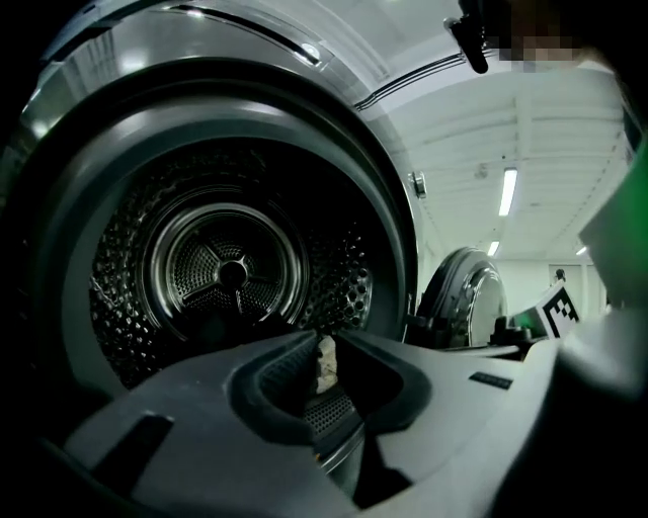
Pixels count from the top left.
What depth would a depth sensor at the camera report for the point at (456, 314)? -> approx. 22 centimetres
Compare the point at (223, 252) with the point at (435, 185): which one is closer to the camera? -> the point at (223, 252)
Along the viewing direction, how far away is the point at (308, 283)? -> approx. 61 centimetres
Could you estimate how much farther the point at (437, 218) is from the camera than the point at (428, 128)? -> approx. 169 centimetres
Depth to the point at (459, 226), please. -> approx. 295 centimetres
